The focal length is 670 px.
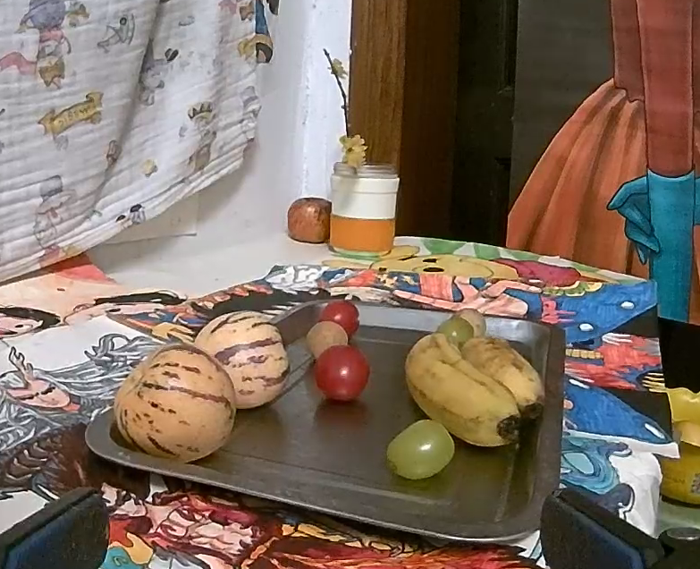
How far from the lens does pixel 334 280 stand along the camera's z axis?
2.088ft

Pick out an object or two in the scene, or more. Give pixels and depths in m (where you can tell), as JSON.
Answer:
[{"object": "small reddish fruit", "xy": [310, 218], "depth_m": 0.851}, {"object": "small brown fruit", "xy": [324, 336]}, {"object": "white-and-orange jar", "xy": [364, 209], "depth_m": 0.787}, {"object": "metal tray", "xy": [478, 509]}]

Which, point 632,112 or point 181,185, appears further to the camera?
point 632,112

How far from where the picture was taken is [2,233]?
496mm

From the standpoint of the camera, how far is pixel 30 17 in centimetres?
47.7

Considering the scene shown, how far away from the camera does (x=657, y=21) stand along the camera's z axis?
2.815 ft

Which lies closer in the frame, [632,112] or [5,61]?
[5,61]

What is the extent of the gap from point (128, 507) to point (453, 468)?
141 millimetres

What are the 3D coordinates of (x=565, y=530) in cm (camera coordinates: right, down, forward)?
(4.0, 4.5, 11.3)

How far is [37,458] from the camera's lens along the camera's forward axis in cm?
25.4

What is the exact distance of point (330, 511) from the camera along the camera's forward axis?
0.225m

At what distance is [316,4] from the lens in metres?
0.885

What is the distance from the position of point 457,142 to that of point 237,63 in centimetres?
43.9

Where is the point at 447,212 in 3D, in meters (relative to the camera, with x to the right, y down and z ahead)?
(0.156, -0.116, 1.061)

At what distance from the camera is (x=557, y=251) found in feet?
3.293

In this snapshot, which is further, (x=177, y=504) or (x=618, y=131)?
(x=618, y=131)

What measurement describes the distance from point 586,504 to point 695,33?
0.946 metres

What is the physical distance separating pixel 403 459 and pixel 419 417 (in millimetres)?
74
